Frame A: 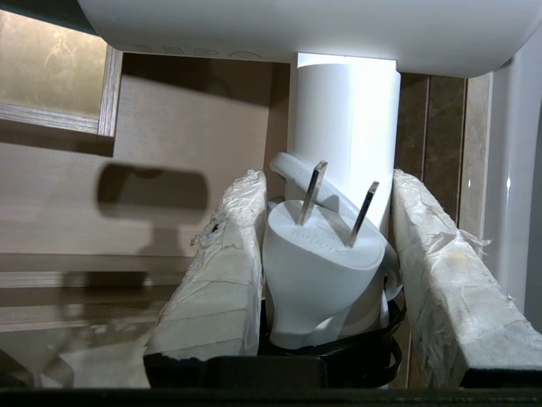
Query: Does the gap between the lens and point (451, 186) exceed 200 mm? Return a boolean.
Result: True
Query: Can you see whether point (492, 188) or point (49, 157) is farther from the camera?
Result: point (49, 157)
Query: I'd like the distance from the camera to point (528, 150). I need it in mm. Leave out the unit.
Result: 394
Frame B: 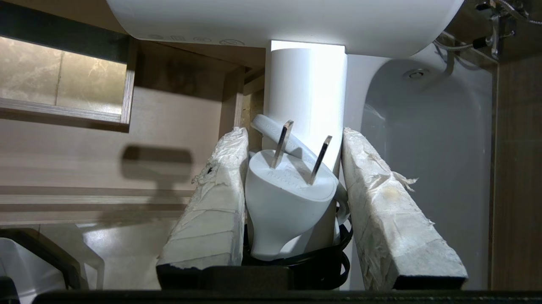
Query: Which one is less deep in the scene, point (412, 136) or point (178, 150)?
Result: point (178, 150)
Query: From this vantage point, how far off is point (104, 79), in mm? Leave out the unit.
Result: 692
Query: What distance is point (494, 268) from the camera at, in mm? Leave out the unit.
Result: 993
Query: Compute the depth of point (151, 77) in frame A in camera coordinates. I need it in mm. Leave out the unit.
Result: 595
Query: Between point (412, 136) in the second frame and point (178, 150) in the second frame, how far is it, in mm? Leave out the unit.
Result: 892
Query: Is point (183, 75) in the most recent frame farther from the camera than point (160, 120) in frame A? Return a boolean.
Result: True
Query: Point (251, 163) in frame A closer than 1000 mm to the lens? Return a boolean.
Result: True
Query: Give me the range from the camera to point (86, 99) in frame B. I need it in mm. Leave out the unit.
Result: 670
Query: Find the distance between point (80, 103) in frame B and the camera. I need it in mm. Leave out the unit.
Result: 660
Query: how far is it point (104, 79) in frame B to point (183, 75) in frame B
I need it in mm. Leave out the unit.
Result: 195
